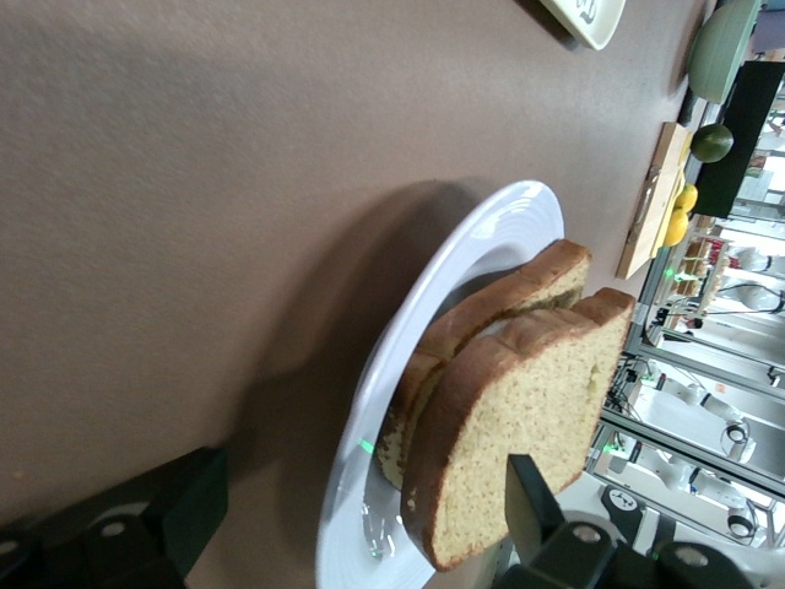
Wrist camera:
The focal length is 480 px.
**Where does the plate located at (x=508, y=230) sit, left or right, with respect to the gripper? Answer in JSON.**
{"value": "right"}

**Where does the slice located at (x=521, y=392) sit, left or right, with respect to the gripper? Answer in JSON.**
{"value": "right"}

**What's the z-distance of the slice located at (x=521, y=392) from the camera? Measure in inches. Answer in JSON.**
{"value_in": 7.7}

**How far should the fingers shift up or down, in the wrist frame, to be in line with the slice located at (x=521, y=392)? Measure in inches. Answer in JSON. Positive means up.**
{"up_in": 0.9}

